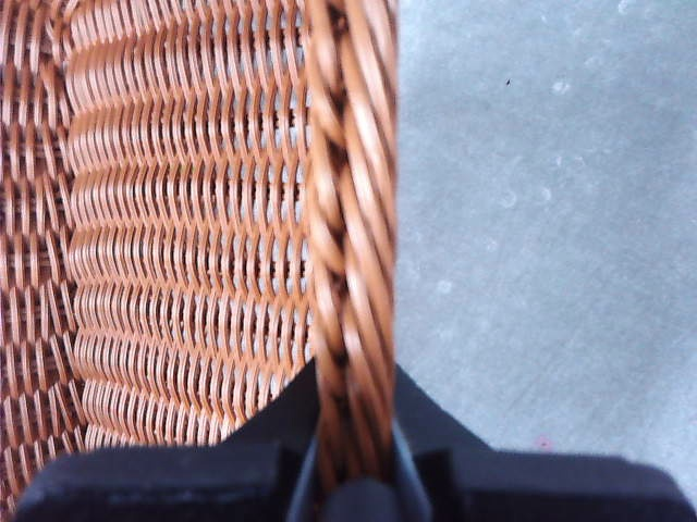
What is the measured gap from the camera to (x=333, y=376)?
87 mm

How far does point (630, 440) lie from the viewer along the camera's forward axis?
0.32 metres

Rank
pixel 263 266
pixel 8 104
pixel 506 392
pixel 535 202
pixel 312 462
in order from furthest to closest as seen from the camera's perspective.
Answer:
pixel 535 202 → pixel 506 392 → pixel 8 104 → pixel 263 266 → pixel 312 462

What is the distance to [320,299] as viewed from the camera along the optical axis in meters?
0.09

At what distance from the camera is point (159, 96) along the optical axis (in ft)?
0.69

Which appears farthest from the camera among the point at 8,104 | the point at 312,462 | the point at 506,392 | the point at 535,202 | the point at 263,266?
the point at 535,202

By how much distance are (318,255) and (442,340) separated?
290 mm

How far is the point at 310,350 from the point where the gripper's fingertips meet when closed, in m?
0.05

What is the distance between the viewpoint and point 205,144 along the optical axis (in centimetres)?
20.0

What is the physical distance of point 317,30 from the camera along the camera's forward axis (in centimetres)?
8.3

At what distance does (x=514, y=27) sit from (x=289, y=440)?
1.361ft

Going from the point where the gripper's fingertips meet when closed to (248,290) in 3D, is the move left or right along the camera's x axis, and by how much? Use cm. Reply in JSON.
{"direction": "left", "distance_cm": 4.2}

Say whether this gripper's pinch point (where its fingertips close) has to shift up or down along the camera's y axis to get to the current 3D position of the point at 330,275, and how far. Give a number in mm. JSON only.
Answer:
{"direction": "up", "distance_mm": 23}

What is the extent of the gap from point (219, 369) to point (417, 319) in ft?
0.65

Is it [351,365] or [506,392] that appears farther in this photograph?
[506,392]

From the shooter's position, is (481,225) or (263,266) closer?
(263,266)

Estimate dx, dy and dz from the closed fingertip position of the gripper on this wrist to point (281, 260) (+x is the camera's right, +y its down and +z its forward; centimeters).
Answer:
(-2.8, -2.6, 5.0)

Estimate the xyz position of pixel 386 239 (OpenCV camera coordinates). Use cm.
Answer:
(0.5, -0.3, 8.2)

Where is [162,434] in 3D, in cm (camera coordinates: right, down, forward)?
(-8.3, 7.5, 21.1)

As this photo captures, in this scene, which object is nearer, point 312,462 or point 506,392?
point 312,462

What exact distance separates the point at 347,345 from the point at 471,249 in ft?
0.98

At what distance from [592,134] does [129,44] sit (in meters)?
0.32

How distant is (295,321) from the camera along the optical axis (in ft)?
0.60

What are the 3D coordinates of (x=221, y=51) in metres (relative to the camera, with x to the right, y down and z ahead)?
(-0.053, -0.082, 0.195)

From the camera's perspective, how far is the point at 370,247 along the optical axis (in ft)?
0.27

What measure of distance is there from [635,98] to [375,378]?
378 millimetres

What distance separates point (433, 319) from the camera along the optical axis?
1.200 ft
